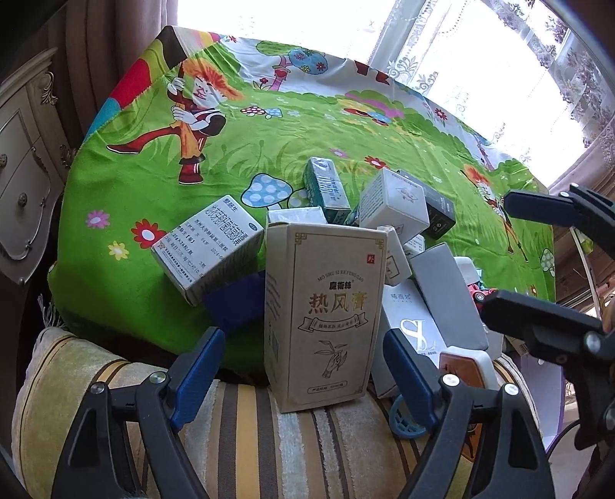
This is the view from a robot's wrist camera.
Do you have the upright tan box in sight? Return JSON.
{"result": true}

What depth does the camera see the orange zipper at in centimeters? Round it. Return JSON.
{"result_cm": null}

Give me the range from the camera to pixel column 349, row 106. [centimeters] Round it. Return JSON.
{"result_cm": 39}

